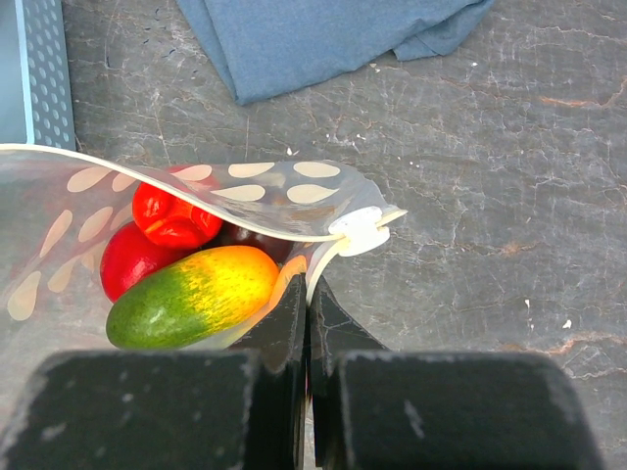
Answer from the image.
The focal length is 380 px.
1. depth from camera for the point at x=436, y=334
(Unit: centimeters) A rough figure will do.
Around 37 cm.
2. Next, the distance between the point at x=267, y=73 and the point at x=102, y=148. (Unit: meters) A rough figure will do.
It comes to 0.18 m.
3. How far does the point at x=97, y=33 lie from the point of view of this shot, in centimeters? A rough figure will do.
38 cm or so.
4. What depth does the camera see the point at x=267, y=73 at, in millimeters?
Approximately 369 mm.
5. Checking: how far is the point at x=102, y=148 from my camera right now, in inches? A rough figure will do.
Its depth is about 14 in.
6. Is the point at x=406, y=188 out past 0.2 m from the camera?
Yes.
